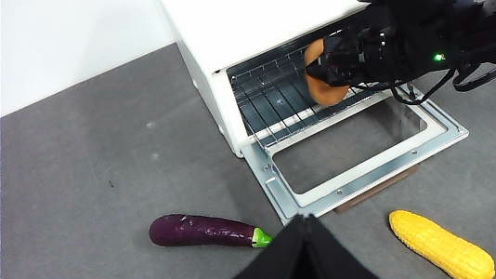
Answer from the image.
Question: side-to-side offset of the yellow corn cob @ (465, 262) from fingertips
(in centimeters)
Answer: right 18.4cm

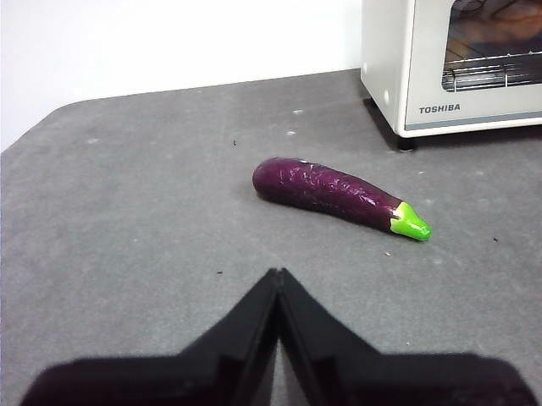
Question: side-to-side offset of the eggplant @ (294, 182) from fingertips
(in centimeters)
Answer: right 1.4cm

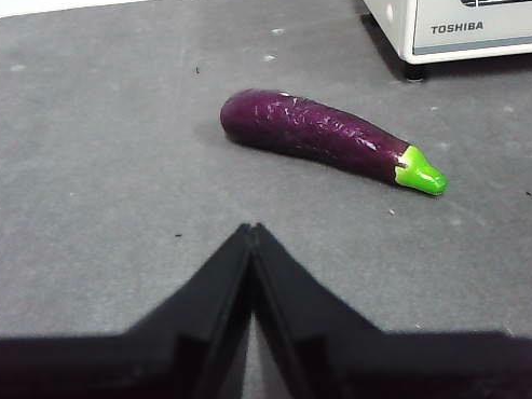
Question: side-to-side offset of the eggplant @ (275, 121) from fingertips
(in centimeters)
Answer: right 1.7cm

